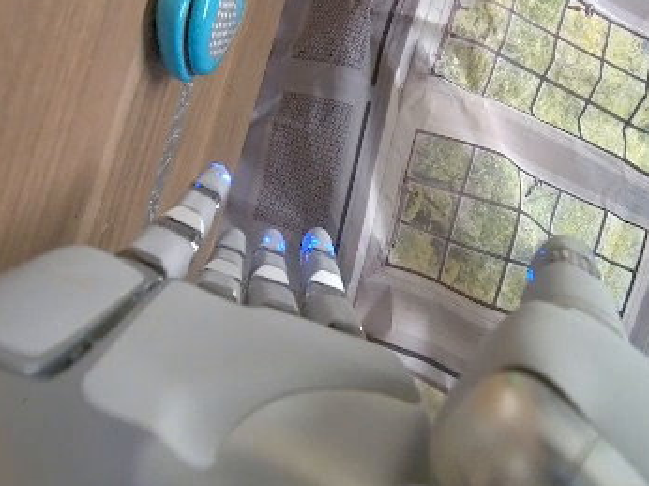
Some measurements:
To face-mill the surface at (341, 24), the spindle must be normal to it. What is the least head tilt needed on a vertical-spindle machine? 72°.
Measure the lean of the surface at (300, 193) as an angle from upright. 14°.
